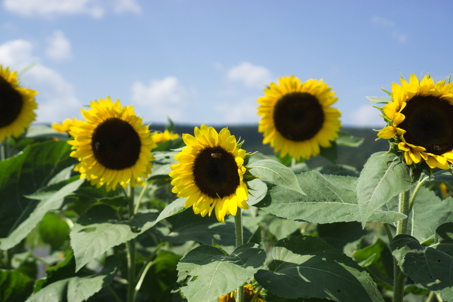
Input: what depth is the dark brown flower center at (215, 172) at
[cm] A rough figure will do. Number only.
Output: 62
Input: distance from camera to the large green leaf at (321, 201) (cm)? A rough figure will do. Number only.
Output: 62
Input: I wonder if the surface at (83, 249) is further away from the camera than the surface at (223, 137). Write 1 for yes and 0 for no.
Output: 1
